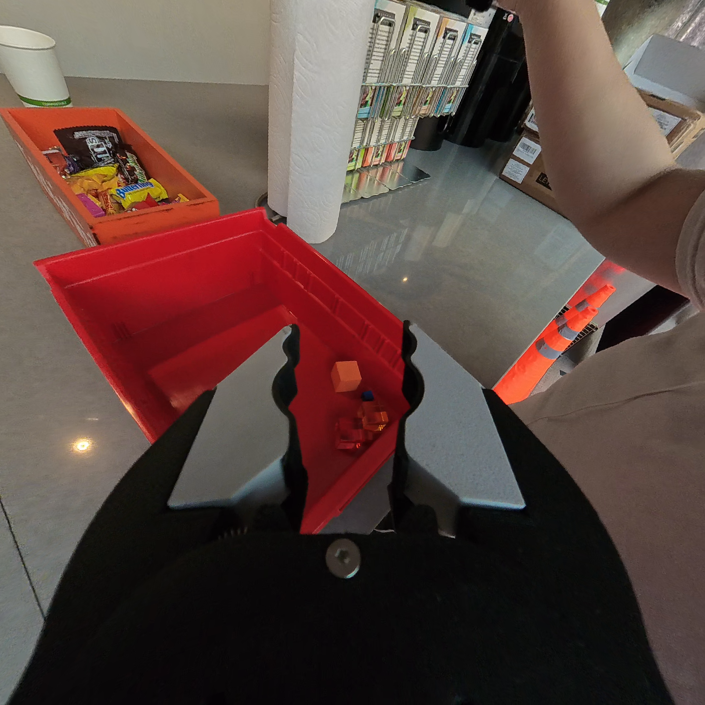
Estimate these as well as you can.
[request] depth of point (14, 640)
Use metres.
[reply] About 0.185 m.
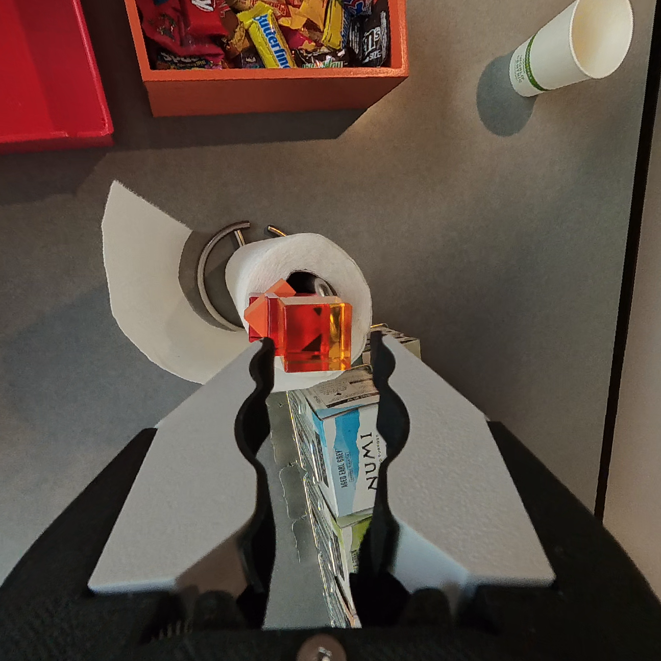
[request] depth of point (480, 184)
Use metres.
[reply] About 0.607 m.
